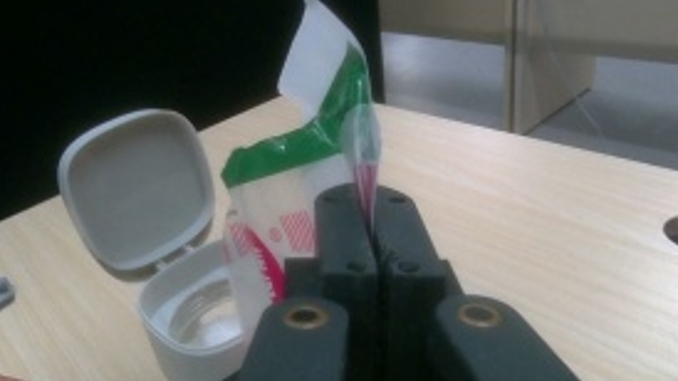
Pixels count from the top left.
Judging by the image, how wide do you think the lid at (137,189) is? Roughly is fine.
7 cm.
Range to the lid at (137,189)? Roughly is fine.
28 cm.
